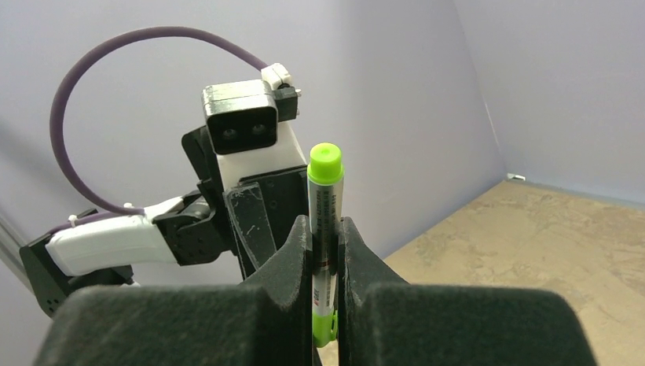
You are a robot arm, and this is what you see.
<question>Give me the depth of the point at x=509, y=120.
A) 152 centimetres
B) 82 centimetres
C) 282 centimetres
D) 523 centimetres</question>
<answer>B)</answer>
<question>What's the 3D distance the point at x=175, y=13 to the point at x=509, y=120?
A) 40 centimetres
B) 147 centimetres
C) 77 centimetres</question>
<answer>C)</answer>
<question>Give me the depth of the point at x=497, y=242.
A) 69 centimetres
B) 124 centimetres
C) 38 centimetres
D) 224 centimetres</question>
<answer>A)</answer>
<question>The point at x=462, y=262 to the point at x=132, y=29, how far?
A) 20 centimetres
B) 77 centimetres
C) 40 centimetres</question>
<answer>B)</answer>
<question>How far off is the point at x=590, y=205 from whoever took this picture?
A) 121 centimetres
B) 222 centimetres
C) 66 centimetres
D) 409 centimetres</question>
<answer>C)</answer>
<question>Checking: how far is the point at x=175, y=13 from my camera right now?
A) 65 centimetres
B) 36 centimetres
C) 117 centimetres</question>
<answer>A)</answer>
